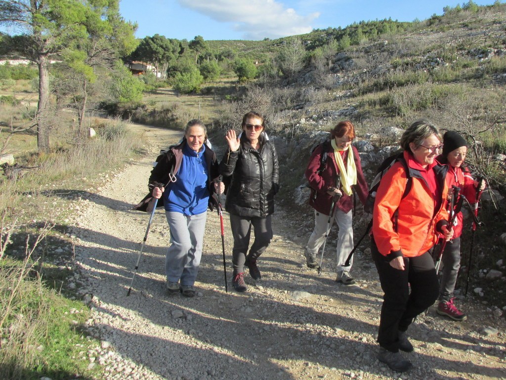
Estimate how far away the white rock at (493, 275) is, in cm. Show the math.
Edges: (486, 274), (502, 275)
Actual size ≈ 17.6 cm
Apparent size = √((502 - 486)² + (275 - 274)²) = 16 px
Focal length ≈ 360 px
Distance from the camera = focal length × actual size / apparent size = 360 × 17.6 / 16 = 396.0 cm
